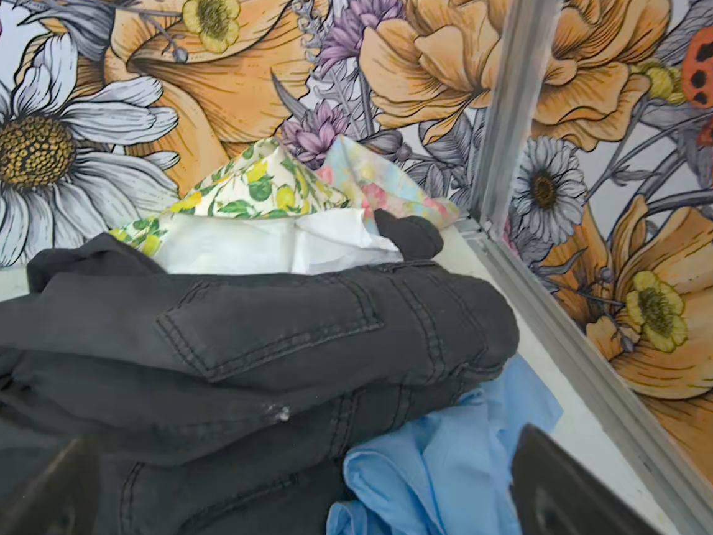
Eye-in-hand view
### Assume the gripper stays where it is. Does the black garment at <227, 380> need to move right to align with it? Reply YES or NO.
YES.

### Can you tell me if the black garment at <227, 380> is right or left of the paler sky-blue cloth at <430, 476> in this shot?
Left.

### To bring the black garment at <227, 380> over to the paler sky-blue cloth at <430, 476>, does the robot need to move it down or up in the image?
Down.

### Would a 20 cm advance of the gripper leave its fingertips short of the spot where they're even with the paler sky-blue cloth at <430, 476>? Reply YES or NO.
NO.

